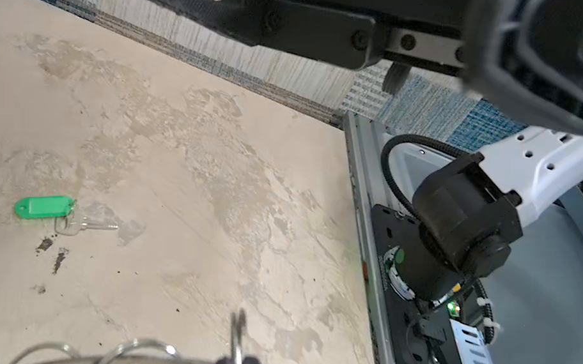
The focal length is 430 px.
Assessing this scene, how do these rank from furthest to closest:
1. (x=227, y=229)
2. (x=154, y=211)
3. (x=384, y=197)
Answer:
(x=384, y=197) → (x=227, y=229) → (x=154, y=211)

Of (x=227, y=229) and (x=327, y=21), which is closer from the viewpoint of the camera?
(x=327, y=21)

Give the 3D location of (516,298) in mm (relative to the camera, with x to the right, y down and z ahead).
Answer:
(272, 130, 594)

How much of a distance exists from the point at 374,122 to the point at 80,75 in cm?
47.8

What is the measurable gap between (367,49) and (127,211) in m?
0.315

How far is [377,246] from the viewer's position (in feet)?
1.749

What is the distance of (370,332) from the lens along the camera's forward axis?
45.2 cm

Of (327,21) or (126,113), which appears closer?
(327,21)

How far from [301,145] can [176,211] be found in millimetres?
237

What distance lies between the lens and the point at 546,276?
2.154ft

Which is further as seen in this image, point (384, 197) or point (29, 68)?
point (384, 197)

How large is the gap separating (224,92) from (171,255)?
0.289 metres

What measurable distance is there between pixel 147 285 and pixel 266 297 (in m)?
0.113

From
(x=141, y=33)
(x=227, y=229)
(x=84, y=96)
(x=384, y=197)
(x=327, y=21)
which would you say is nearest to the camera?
(x=327, y=21)

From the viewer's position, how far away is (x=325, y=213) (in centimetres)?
53.8

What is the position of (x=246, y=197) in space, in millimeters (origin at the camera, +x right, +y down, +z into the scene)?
(-56, 14, 492)

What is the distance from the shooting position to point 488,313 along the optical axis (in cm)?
54.5

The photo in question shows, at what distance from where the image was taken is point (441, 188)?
0.431m

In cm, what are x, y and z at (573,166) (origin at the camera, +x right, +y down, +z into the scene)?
(23.7, -1.6, 40.6)

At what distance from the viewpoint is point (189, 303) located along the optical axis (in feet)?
1.226

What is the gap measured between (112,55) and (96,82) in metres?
0.067

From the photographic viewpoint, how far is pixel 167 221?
16.47 inches

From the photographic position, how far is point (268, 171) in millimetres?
543
